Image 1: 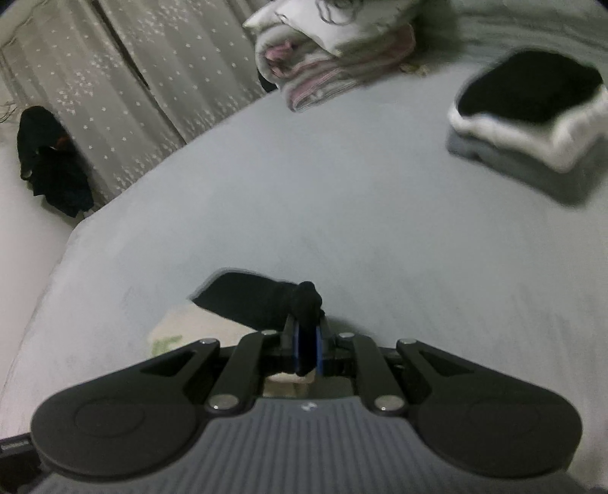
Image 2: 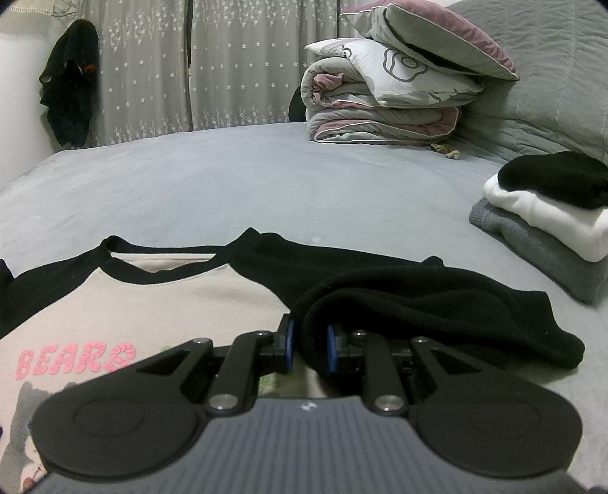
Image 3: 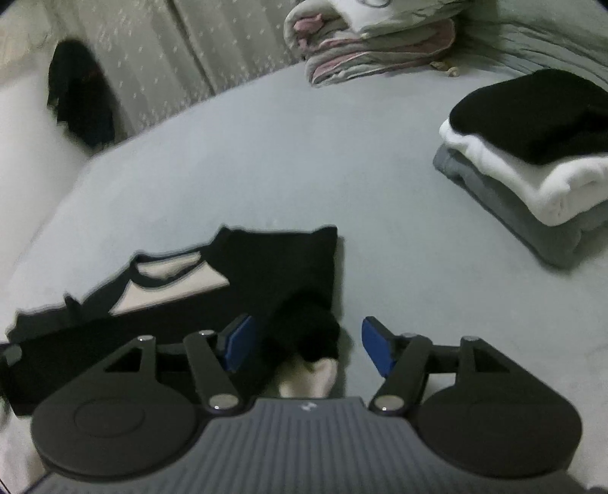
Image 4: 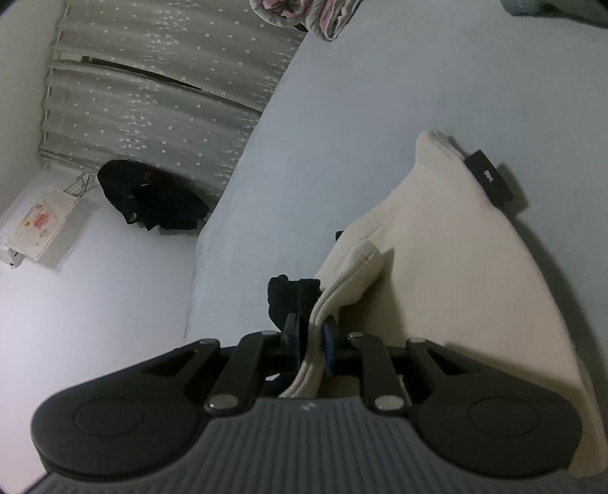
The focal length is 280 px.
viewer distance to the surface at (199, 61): 169.2 cm
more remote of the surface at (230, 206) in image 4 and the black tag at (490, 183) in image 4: the surface at (230, 206) in image 4
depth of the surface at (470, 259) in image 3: 20.6 cm
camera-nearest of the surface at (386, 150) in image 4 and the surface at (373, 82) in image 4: the surface at (386, 150) in image 4
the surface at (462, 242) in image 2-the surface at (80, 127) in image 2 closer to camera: the surface at (462, 242) in image 2
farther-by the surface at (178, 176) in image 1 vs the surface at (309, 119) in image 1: 18.5 cm
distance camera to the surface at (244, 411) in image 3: 5.6 cm
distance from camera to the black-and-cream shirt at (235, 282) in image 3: 26.3 cm
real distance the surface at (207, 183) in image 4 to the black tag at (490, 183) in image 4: 262.6 cm
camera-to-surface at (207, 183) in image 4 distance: 246.2 cm
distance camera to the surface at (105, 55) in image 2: 144.7 cm
